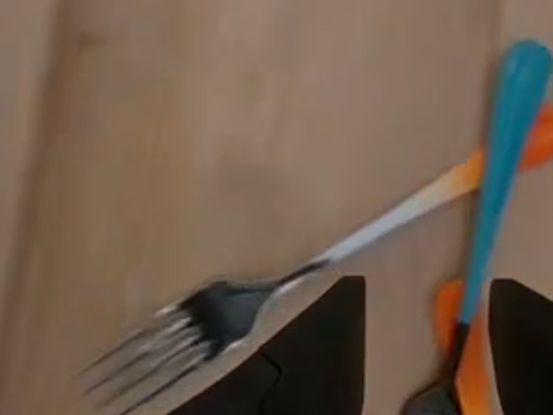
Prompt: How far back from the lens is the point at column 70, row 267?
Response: 189 millimeters

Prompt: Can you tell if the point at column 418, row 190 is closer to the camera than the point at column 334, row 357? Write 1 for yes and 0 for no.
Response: 0

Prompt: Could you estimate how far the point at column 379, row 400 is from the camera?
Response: 197 millimeters

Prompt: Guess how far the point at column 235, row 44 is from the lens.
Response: 197 millimeters

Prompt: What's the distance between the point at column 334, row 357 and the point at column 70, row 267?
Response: 133 millimeters

